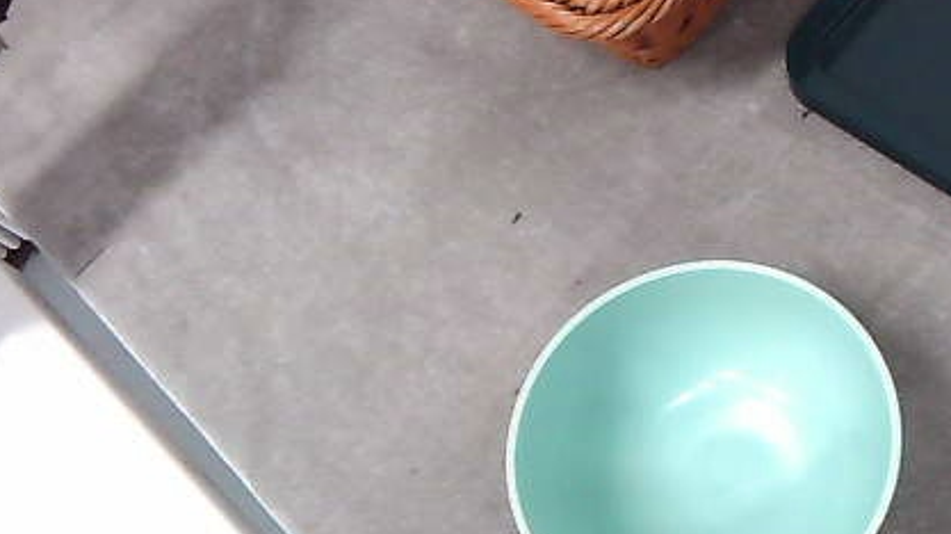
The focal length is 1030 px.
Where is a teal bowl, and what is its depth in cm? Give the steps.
Location: (705, 441)
Edge pixels: (507, 451), (899, 451)
Size in the image = 899 - 507 = 392 px
Real size: about 12.4 cm
Distance = focal length * real size / size in the image = 1030 * 12.4 / 392 = 32.6 cm
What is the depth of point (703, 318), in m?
0.350
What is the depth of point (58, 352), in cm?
46.2
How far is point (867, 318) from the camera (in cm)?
36.4
